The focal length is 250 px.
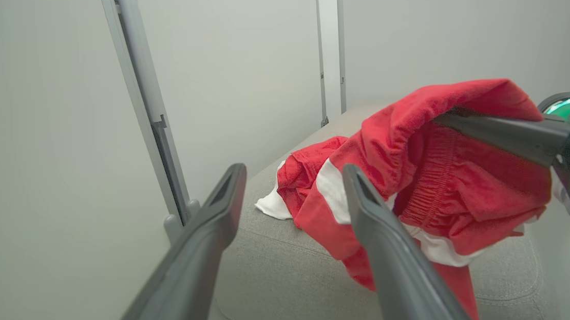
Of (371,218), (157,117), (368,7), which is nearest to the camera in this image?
(371,218)

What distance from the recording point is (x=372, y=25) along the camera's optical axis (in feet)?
3.894

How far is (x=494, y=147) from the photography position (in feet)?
0.493

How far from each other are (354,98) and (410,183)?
1.326m

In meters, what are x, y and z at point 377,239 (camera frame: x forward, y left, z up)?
(0.070, -0.026, -0.023)

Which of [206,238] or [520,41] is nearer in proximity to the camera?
[206,238]

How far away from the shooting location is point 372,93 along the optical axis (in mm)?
1331

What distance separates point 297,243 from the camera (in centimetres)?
39.4

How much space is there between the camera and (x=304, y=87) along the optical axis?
51.65 inches

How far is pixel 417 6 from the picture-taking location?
105.0cm

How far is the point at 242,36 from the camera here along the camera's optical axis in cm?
86.4

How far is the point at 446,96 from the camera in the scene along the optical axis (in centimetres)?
13.4

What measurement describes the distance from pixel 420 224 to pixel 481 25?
1223 millimetres

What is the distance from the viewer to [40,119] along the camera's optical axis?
17.68 inches

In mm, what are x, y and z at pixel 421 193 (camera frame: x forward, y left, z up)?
(169, -95, -23)

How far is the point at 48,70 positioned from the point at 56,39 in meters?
0.059

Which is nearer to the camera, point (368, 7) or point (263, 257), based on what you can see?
point (263, 257)

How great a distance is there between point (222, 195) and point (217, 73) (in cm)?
78.0

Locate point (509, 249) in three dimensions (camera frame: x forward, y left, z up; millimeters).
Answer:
(304, -293, -118)

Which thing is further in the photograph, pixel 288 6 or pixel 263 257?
pixel 288 6

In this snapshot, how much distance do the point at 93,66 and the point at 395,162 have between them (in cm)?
60.4

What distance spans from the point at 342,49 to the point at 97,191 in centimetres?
124.3

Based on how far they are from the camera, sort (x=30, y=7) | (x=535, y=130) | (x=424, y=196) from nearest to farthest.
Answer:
(x=535, y=130) → (x=424, y=196) → (x=30, y=7)
